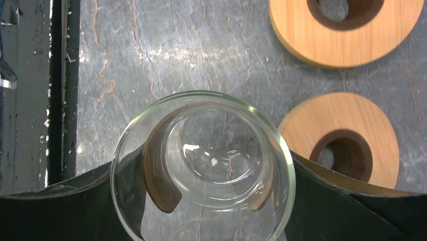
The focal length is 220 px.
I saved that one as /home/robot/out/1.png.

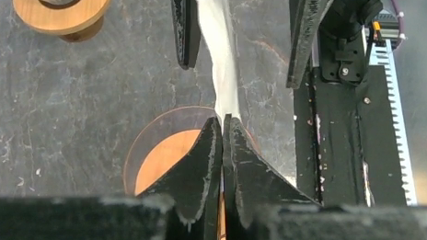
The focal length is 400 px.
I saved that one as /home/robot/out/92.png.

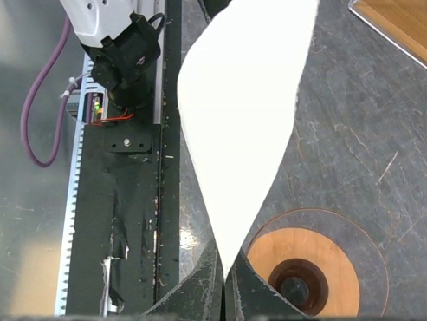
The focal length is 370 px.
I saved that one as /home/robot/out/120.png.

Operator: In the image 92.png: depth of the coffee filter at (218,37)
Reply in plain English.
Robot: Approximately 13.9 centimetres.
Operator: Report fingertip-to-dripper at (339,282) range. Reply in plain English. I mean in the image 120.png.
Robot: Close to 24.4 centimetres.
